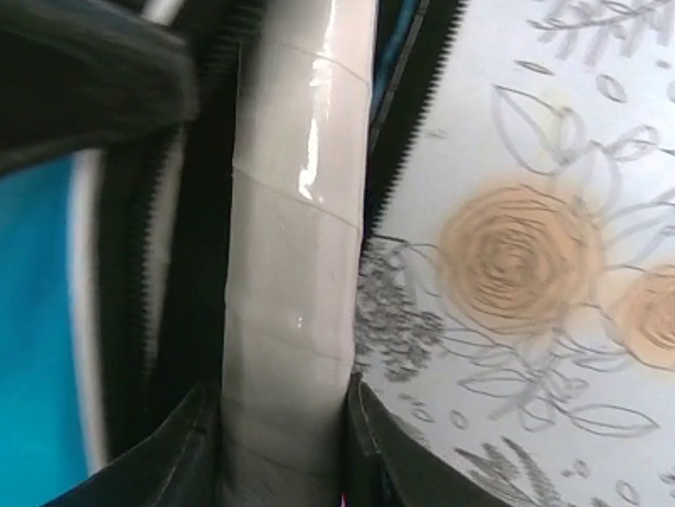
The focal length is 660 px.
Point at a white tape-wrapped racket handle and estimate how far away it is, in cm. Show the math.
Position in the image: (293, 204)
Endpoints: (229, 257), (357, 265)
Size in the image = √((357 − 229)² + (265 − 257)²) = 128 px
True size ≈ 2.5 cm
Depth = focal length × true size ÷ size in the image = 660 × 2.5 ÷ 128 = 12.9 cm
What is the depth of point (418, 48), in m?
0.168
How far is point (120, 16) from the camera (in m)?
0.081
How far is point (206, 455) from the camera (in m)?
0.103
